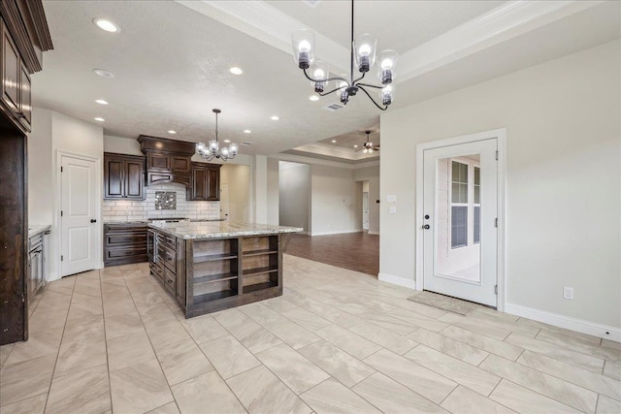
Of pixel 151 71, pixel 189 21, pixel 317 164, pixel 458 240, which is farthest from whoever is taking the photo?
pixel 317 164

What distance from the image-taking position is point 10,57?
185cm

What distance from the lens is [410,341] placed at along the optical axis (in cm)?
252

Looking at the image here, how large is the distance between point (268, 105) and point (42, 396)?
3.94 metres

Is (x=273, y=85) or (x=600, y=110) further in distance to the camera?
(x=273, y=85)

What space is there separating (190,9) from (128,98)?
8.09 feet

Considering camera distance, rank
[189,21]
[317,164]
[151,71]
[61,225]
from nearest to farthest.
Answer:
[189,21] < [151,71] < [61,225] < [317,164]

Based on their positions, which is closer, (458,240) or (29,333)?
(29,333)

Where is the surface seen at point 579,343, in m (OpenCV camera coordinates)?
(2.43, 1.24, 2.50)

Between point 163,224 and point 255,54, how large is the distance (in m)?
2.82

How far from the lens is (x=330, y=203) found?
37.6 ft

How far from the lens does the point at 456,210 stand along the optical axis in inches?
150

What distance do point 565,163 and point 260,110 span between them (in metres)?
4.01

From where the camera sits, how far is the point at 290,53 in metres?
2.83

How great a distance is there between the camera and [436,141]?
3857 mm

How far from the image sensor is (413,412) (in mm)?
1658

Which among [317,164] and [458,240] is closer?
[458,240]

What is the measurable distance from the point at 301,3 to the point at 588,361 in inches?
153

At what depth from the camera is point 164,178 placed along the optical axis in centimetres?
646

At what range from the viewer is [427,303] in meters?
3.49

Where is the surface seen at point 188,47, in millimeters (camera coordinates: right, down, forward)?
(-1189, -1563, 2703)

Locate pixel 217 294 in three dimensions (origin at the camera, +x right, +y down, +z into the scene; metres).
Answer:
(-1.14, 1.07, 3.39)

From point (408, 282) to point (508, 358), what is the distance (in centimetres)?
195
